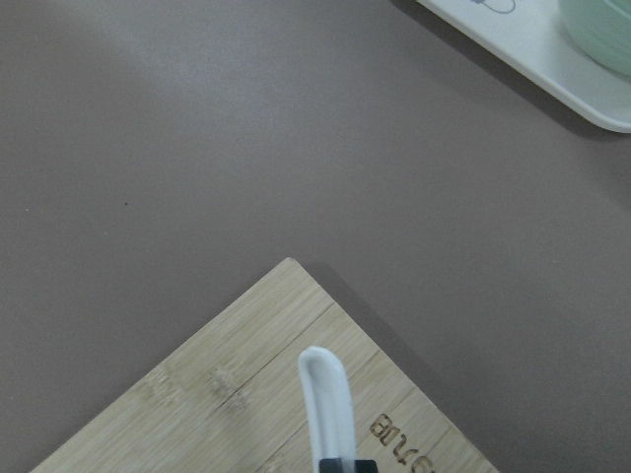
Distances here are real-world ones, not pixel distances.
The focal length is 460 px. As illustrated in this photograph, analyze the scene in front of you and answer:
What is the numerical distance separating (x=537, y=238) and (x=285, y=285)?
143 mm

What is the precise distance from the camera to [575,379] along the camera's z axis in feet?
0.741

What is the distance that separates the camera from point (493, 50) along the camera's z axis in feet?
0.987

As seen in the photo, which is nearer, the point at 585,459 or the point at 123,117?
the point at 585,459

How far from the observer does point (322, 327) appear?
0.218 metres

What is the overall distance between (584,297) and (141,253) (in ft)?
0.776

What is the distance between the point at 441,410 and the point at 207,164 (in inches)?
7.19

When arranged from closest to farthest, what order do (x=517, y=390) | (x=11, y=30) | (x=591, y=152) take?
(x=517, y=390) < (x=591, y=152) < (x=11, y=30)

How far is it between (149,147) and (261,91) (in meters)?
0.078

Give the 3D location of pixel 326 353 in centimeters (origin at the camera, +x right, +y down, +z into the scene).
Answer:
(0.4, 4.5, 18.2)

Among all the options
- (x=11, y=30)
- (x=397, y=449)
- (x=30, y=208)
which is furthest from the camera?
(x=11, y=30)

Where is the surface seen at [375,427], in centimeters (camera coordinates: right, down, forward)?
(2.6, 8.3, 20.1)

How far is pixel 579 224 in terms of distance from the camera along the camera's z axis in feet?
0.849

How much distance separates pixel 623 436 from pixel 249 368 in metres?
0.180

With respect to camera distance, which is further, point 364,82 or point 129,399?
point 364,82

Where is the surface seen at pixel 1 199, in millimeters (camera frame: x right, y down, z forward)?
(-176, -22, 256)

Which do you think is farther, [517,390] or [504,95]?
[504,95]

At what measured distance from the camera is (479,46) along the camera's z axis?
0.309 meters

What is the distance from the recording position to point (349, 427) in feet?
0.516

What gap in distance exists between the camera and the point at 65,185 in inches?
10.26

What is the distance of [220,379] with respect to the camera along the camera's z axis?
0.682 feet

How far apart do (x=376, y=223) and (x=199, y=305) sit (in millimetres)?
105

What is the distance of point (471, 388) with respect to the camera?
0.730ft
